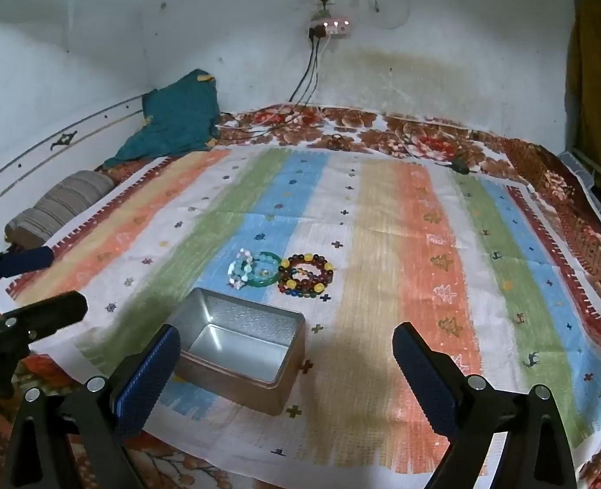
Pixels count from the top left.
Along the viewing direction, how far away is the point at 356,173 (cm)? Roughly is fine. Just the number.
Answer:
69
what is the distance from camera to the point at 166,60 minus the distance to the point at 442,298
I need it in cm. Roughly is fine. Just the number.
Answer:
66
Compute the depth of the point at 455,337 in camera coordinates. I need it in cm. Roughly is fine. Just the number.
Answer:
31
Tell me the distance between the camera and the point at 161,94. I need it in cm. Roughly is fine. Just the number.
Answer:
106
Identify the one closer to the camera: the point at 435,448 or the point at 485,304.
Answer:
point at 435,448
